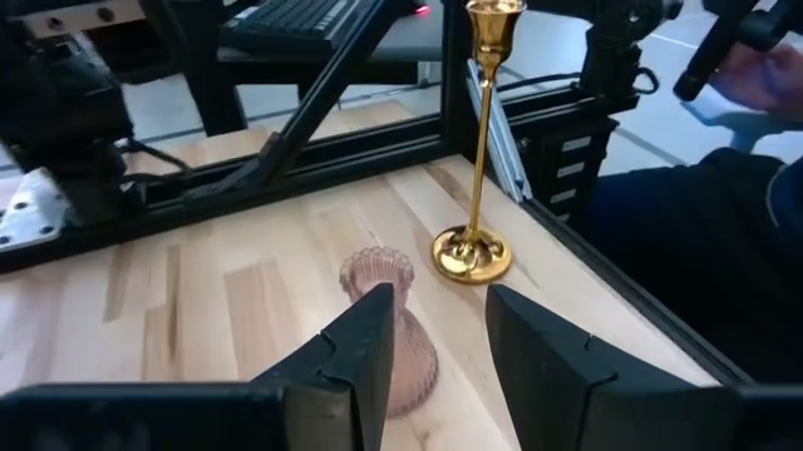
> right of the claw: the round pink-patterned holder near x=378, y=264?
a) Yes
b) No
b)
> How far ahead of the fingertips, along the approach axis, is the round pink-patterned holder?
a) 1.8 in
b) 2.7 in
c) 3.9 in
d) 1.3 in
c)
